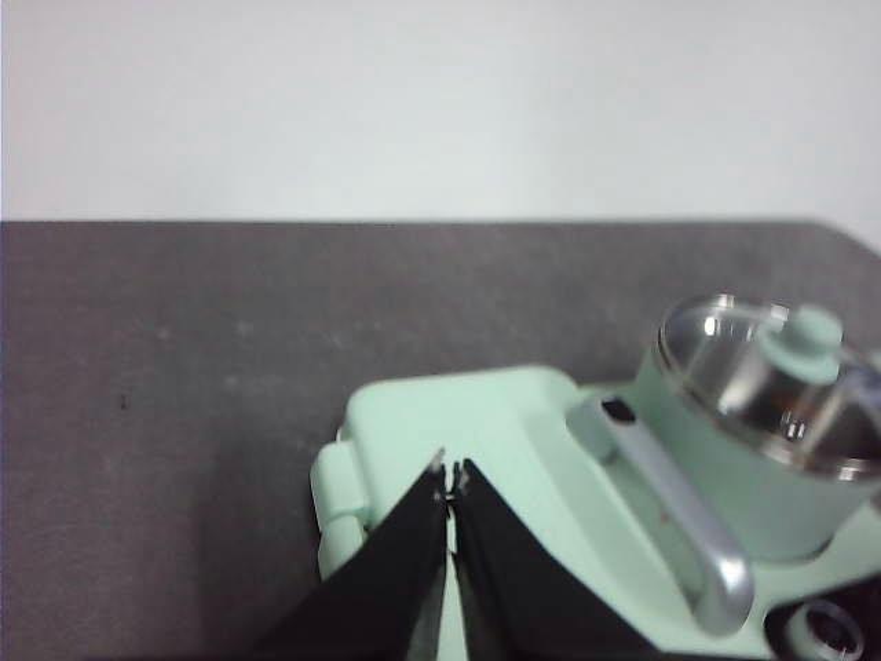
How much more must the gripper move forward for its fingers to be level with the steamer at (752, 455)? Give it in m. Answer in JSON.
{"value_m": 0.196}

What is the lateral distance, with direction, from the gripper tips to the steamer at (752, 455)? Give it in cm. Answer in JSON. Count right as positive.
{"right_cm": 16.5}

